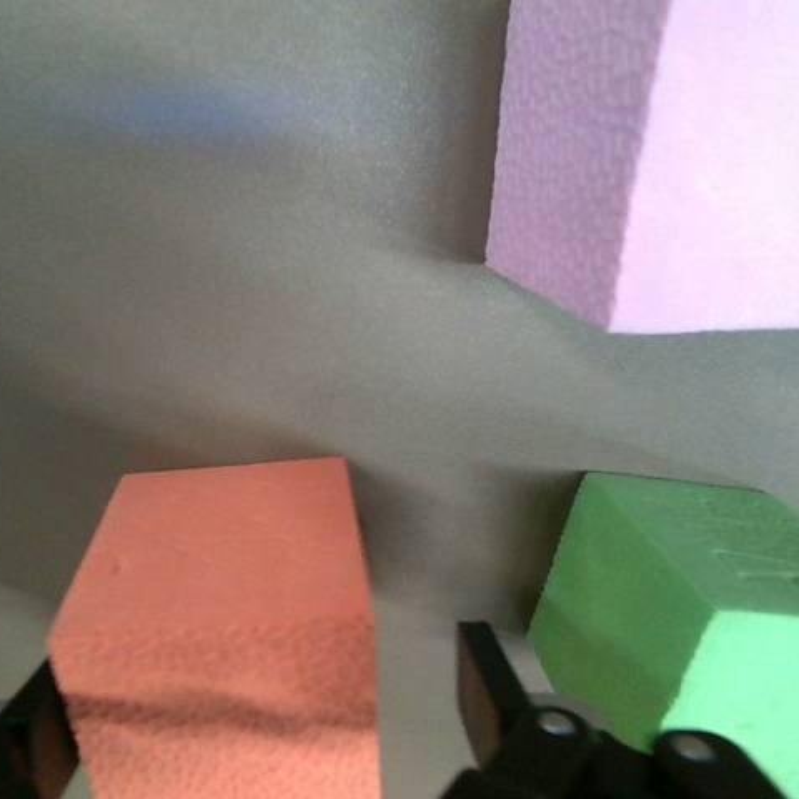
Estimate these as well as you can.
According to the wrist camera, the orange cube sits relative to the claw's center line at 2.7 cm up.
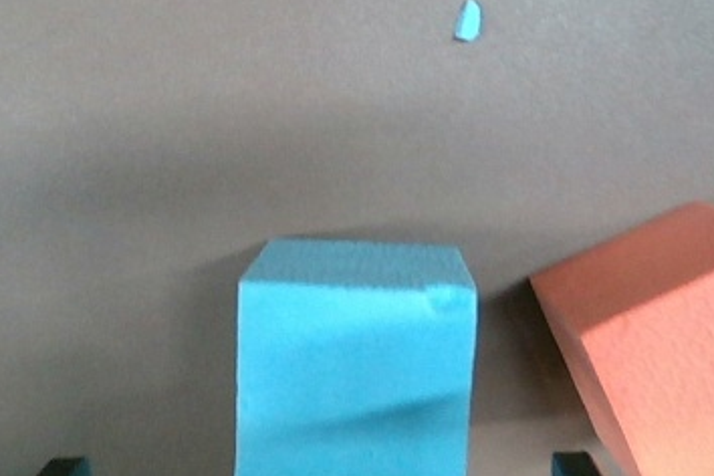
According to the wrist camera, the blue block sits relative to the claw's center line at 0.4 cm up.
